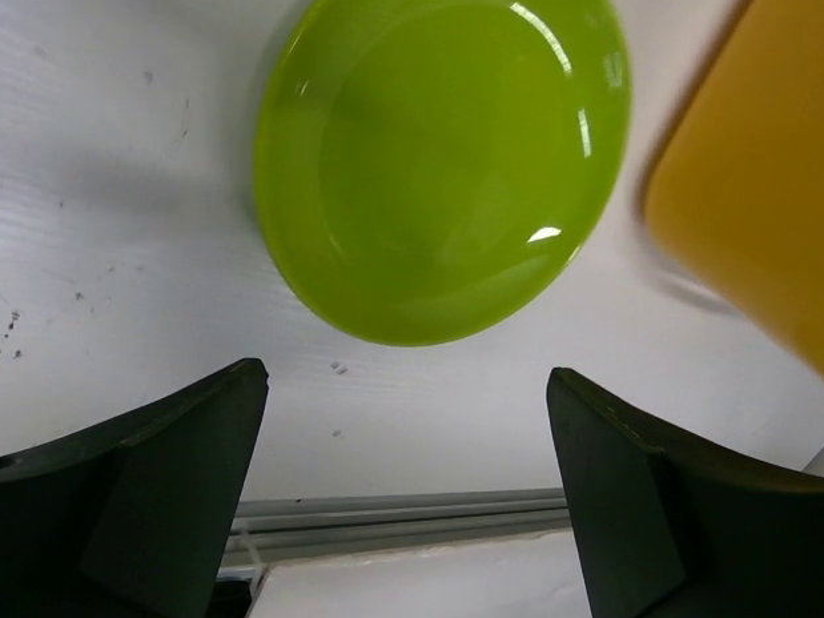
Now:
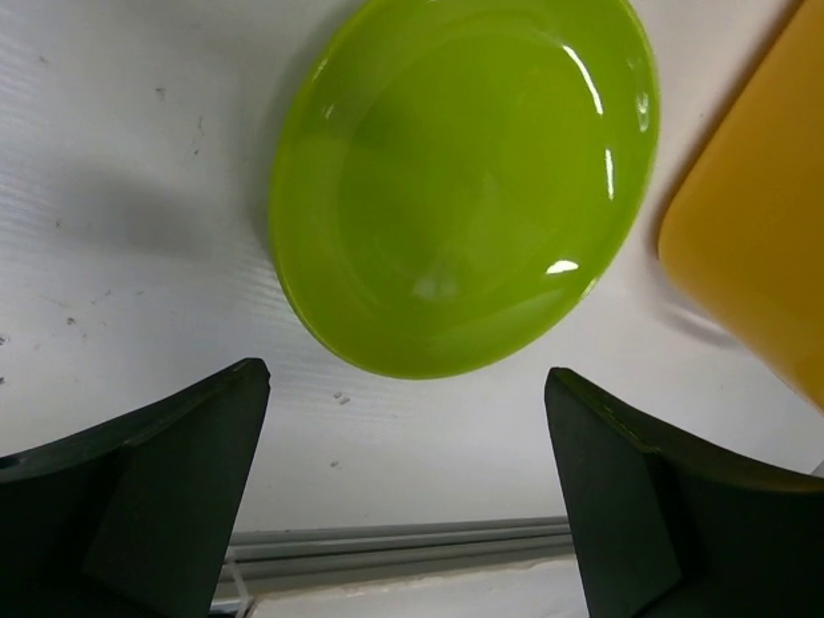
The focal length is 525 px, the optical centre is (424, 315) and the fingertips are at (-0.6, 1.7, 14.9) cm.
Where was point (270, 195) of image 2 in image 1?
[255, 171]
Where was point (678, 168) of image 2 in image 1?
[660, 134]
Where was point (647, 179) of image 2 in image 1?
[624, 141]
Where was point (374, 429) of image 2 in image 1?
[374, 399]
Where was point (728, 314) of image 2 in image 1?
[721, 281]
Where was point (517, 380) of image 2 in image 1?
[510, 348]
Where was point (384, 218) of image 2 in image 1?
[367, 190]
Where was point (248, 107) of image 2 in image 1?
[229, 90]
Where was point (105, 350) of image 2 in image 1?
[112, 324]
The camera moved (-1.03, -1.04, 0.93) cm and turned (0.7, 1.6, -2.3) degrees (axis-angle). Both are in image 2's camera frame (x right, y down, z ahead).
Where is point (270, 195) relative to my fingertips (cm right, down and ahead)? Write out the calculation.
Match in image 1: (255, 171)
Lens distortion: small
Without the rotation = (255, 171) rotated by (-0.7, -1.6, 2.3) degrees = (245, 170)
Shift in x = 245 - 270 = -25 px
Pixels from centre = 245 - 424 = -179 px
Depth = (focal length · move right - pixels from centre · move ahead) / shift = (525 · (-1.03) - (-179) · 0.93) / (-25) = (-540.75 - (-166.47)) / (-25) = -374.28 / (-25) = 15.0 cm
Right of the camera = (x - centre x) · depth / focal length = (270 - 424) · 15.0 / 525 = -4.4 cm
Down from the camera = (y - centre y) · depth / focal length = (195 - 315) · 15.0 / 525 = -3.4 cm
Offset = (right, down, depth) - fingertips = (-4.4, -3.4, 15.0) - (-0.6, 1.7, 14.9) = (-3.8, -5.1, 0.1) cm
Is that point where the fingertips would close? no
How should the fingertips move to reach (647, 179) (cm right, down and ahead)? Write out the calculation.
Match in image 1: (624, 141)
Lens distortion: small
Without the rotation = (624, 141) rotated by (-0.7, -1.6, 2.3) degrees = (613, 158)
Shift in x = 613 - 647 = -34 px
Pixels from centre = 613 - 424 = 189 px
Depth = (focal length · move right - pixels from centre · move ahead) / shift = (525 · (-1.03) - 189 · 0.93) / (-34) = (-540.75 - 175.77) / (-34) = -716.52 / (-34) = 21.1 cm
Right of the camera = (x - centre x) · depth / focal length = (647 - 424) · 21.1 / 525 = 9.0 cm
Down from the camera = (y - centre y) · depth / focal length = (179 - 315) · 21.1 / 525 = -5.5 cm
Offset = (right, down, depth) - fingertips = (9.0, -5.5, 21.1) - (-0.6, 1.7, 14.9) = (9.6, -7.2, 6.2) cm
Is that point where the fingertips would close? no
